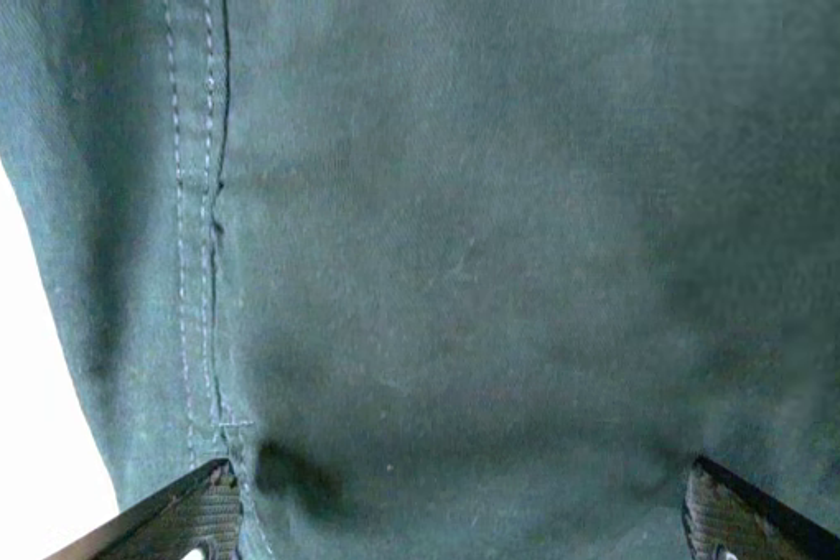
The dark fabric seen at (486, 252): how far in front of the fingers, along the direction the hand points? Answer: 0.021 meters.
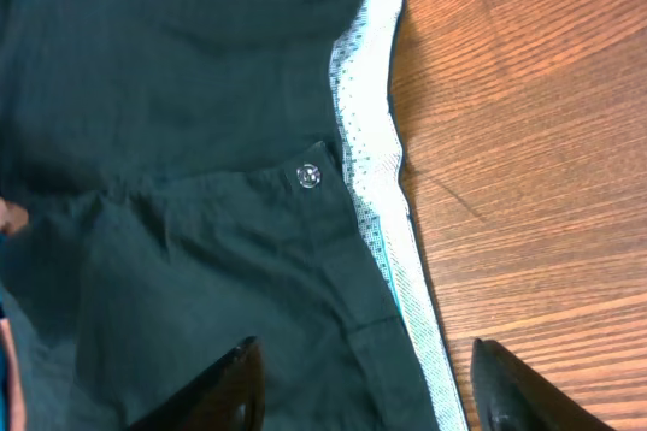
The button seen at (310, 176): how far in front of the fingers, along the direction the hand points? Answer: 0.169 meters.
